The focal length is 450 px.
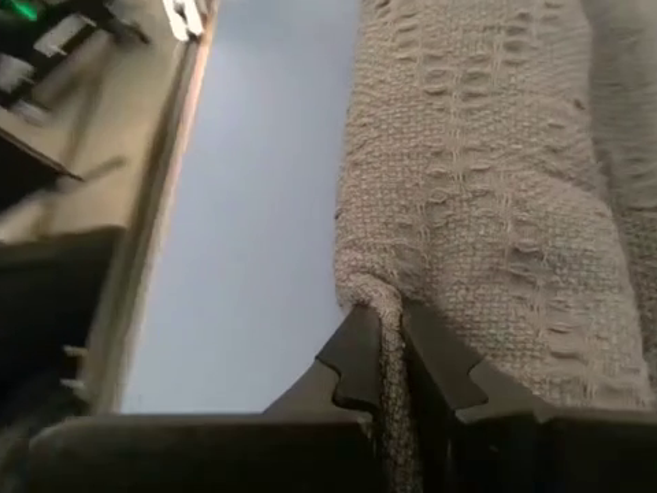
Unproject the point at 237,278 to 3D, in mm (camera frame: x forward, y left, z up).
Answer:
(155, 32, -11)

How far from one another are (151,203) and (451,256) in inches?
5.63

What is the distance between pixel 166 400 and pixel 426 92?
0.12 metres

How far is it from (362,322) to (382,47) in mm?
89

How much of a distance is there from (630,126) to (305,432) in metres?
0.14

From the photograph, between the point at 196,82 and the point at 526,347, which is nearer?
the point at 526,347

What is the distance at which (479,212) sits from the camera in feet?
0.35

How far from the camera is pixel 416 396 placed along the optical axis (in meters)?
0.08

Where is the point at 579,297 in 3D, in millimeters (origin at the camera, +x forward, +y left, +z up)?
(95, -54, -11)

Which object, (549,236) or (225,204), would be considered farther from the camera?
(225,204)

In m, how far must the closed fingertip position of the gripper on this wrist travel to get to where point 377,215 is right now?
0.03

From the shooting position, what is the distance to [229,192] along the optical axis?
0.18 m

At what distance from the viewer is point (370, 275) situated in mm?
105

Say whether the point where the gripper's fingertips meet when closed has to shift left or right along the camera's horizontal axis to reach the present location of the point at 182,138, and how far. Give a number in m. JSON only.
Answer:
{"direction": "left", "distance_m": 0.082}

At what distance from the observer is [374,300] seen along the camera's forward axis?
0.10 m

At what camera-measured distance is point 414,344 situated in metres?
0.08

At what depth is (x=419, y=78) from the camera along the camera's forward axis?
12.7 cm

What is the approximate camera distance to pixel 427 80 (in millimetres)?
126

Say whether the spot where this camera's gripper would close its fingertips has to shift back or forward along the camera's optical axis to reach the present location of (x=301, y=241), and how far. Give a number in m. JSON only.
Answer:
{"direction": "forward", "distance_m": 0.043}

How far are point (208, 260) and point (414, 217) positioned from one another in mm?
87

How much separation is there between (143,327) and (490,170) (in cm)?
12.9

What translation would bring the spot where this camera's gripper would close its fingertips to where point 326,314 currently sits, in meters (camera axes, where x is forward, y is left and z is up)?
(0.024, 0.013, -0.001)

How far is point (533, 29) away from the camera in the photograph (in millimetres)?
129

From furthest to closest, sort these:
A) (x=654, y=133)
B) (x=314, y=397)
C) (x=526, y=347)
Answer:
(x=654, y=133) > (x=526, y=347) > (x=314, y=397)

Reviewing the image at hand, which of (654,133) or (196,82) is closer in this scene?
(654,133)

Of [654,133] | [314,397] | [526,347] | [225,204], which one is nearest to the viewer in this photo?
[314,397]

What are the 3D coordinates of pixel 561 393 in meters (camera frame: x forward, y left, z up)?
(0.090, -0.048, -0.030)
